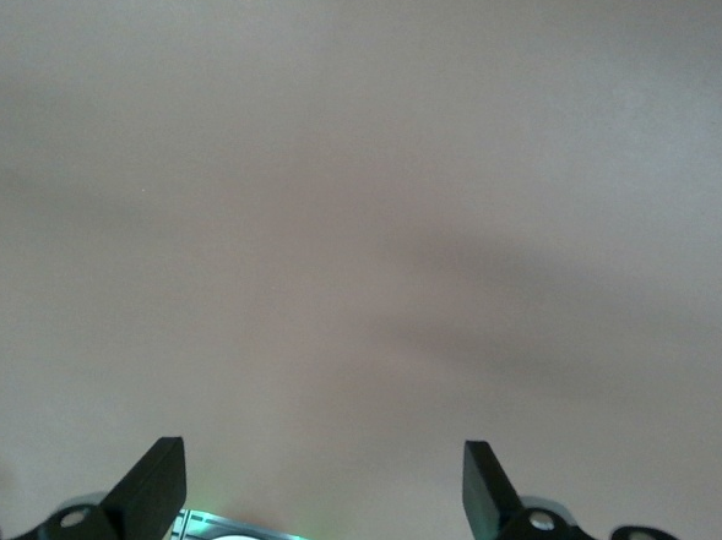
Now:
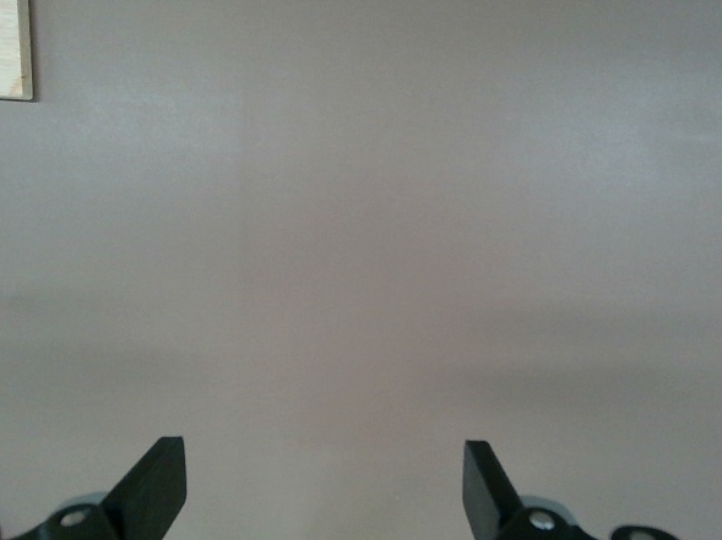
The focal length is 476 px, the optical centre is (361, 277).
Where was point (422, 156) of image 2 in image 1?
[511, 142]
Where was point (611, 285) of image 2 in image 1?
[645, 324]
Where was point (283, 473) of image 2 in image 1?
[269, 417]
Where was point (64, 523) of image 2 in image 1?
on the gripper
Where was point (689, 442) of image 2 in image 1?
[653, 476]
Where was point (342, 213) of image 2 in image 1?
[407, 179]
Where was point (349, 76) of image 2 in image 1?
[464, 27]
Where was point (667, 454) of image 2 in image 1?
[630, 481]
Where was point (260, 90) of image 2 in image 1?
[358, 10]
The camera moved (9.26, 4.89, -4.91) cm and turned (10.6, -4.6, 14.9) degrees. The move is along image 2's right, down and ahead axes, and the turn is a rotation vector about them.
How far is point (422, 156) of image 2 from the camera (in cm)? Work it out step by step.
Match in image 1: (511, 142)
Lens distortion: small
Without the rotation = (511, 142) rotated by (-10.6, 4.6, -14.9) degrees = (518, 192)
Disparity in x = 518 - 422 = 96 px
Pixels from centre = 518 - 361 = 157 px
Depth = (focal length * move right - pixels from centre * move ahead) / disparity = (476 * 9.26 - 157 * (-4.91)) / 96 = (4407.76 - (-770.87)) / 96 = 5178.63 / 96 = 53.9 cm
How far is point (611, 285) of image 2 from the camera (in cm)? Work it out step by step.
Match in image 1: (645, 324)
Lens distortion: small
Without the rotation = (645, 324) rotated by (-10.6, 4.6, -14.9) degrees = (721, 333)
Disparity in x = 721 - 611 = 110 px
Pixels from centre = 721 - 361 = 360 px
Depth = (focal length * move right - pixels from centre * move ahead) / disparity = (476 * 9.26 - 360 * (-4.91)) / 110 = (4407.76 - (-1767.6)) / 110 = 6175.36 / 110 = 56.1 cm
